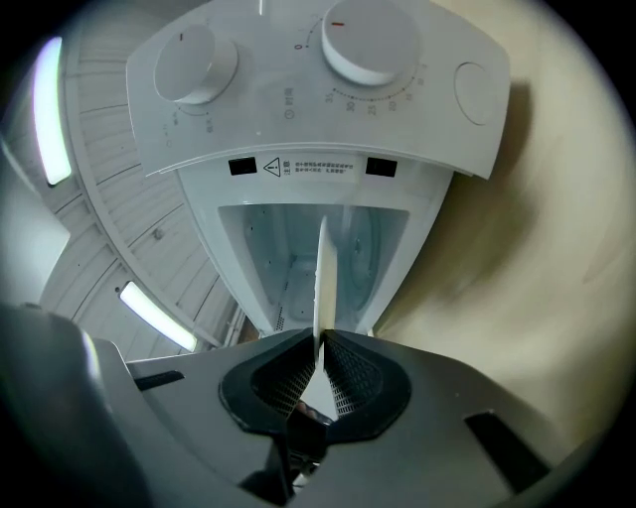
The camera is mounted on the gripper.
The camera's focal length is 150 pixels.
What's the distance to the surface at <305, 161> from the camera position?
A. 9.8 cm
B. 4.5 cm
A.
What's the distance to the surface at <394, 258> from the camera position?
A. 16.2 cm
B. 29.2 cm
A.
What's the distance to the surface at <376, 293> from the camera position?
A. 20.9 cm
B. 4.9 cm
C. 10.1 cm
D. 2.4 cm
A.
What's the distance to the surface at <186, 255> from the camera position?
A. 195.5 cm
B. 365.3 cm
A.
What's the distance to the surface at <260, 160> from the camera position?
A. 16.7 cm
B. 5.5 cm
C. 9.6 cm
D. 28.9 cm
C.
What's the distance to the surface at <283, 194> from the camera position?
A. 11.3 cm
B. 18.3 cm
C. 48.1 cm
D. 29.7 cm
A.
